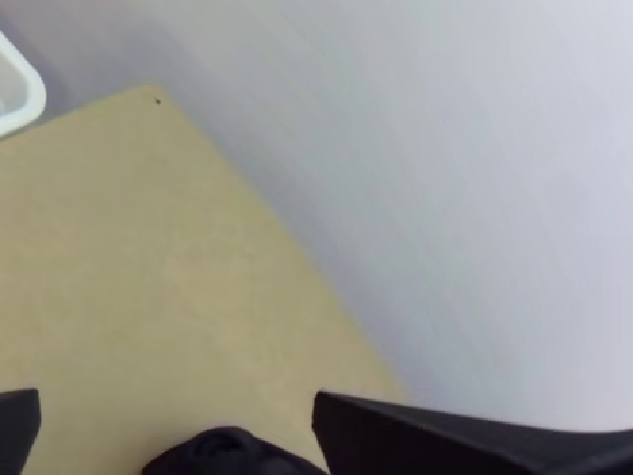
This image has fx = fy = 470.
**I want to know how far point (218, 343) is from the camera. (Unit: inches)**
13.7

**distance point (218, 343) and point (3, 435)
(Unit: inches)**
11.2

**Please tell me the depth of point (386, 88) as seen from the camera. (Unit: inches)**
19.1

**Check whether the distance from the camera to point (206, 209) exceeds 10 inches. Reply YES or NO.**
YES

**Is the separation between point (203, 7) and the camera under 9 inches? Reply YES or NO.**
NO

